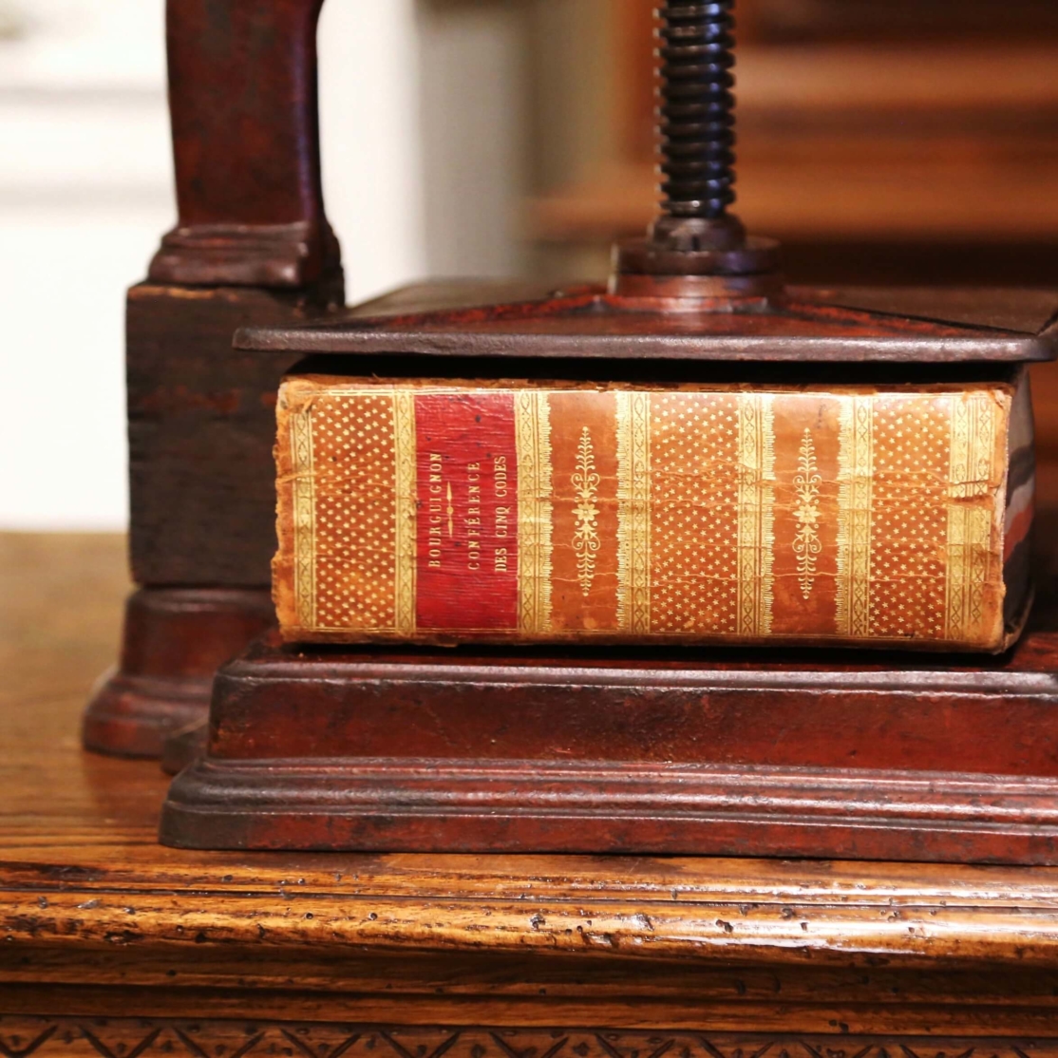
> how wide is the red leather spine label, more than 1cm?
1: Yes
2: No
1: Yes
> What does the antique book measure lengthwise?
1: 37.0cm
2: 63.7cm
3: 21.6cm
3: 21.6cm
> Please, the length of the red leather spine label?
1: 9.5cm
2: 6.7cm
2: 6.7cm
